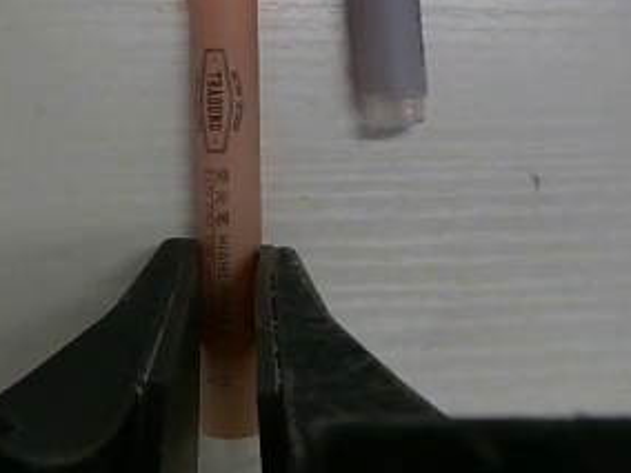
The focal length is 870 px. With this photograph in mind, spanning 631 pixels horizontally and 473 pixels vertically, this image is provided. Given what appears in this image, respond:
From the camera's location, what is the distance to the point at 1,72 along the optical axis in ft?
0.469

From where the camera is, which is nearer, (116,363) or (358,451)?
(358,451)

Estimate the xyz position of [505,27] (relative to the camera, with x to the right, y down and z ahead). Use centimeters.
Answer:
(3.4, -3.8, 15.7)

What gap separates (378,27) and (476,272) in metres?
0.048

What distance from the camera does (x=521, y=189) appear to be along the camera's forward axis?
16.1cm

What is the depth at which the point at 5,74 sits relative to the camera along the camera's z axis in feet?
0.470

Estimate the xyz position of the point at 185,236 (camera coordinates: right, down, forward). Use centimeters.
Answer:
(-2.3, 0.0, 15.1)

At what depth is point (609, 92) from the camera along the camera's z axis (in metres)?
0.162

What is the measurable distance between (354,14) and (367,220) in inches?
1.43

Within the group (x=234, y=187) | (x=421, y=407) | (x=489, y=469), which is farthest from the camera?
(x=234, y=187)

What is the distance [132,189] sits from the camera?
14.9 centimetres

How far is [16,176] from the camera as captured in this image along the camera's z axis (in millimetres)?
145

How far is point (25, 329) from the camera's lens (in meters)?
0.148

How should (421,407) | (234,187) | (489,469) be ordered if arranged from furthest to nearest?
(234,187) → (421,407) → (489,469)

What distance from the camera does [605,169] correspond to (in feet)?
0.535

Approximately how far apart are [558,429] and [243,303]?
11.3cm

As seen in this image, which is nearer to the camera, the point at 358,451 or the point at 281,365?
the point at 358,451

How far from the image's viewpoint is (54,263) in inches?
5.83

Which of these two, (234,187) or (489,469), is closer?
(489,469)

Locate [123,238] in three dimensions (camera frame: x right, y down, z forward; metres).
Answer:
(-0.033, 0.000, 0.149)

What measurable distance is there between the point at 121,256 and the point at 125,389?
68 millimetres

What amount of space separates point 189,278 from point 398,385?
4.7 centimetres

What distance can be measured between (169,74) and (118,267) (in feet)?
0.113
